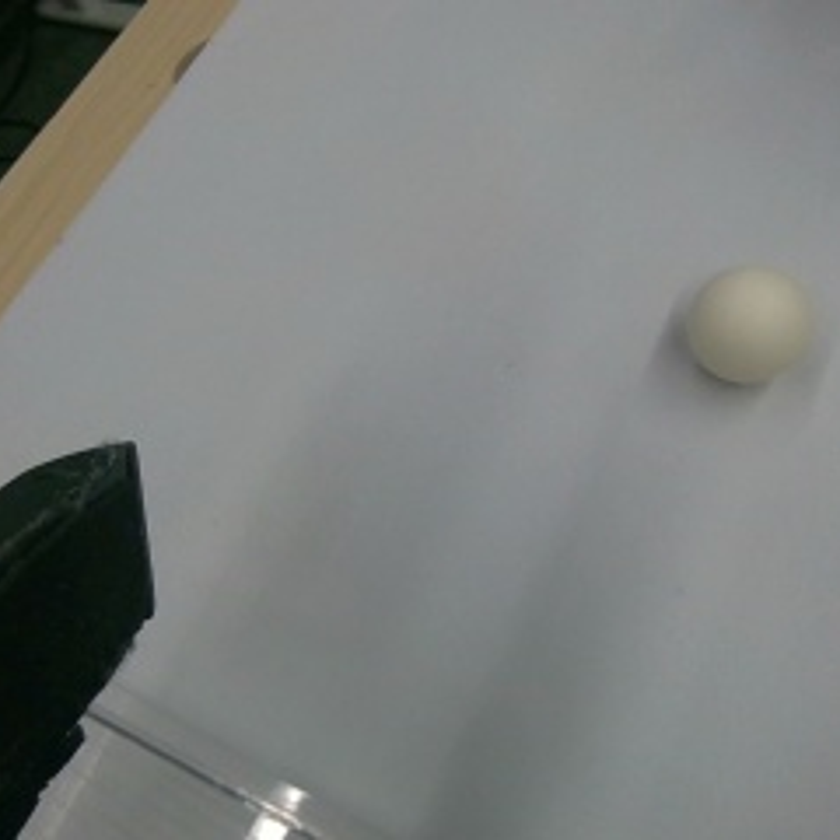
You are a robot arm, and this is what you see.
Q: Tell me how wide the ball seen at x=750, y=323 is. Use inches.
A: 1.5in
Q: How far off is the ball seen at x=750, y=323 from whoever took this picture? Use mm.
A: 246mm
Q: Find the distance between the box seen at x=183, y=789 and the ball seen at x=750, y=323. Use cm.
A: 24.3cm
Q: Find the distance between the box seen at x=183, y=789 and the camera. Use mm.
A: 253mm
